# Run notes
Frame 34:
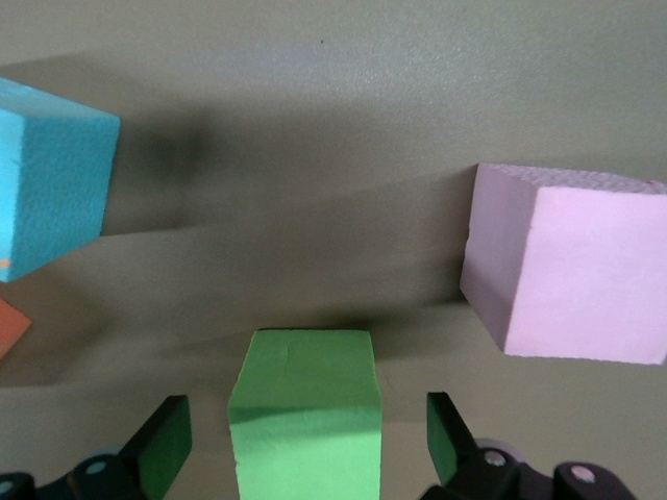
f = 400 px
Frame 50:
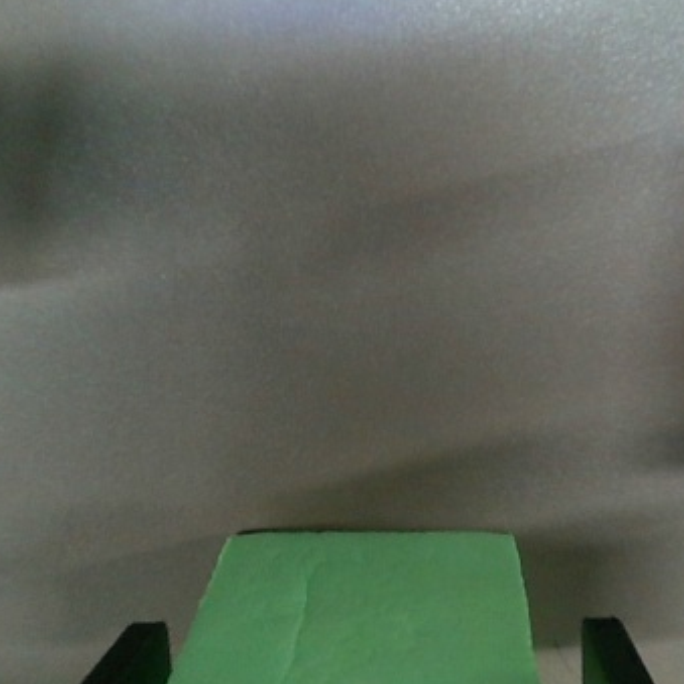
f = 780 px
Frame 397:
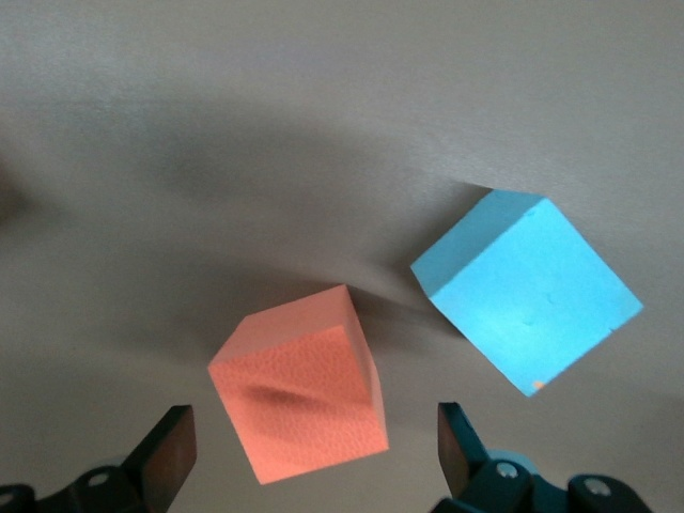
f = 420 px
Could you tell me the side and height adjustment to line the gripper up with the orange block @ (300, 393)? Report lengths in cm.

Left by 0.7 cm; up by 0.4 cm

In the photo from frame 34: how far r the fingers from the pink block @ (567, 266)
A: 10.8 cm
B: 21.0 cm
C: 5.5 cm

A

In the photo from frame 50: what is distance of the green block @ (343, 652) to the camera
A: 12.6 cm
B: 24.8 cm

A

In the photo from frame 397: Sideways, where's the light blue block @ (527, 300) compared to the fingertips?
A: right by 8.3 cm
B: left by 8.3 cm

A

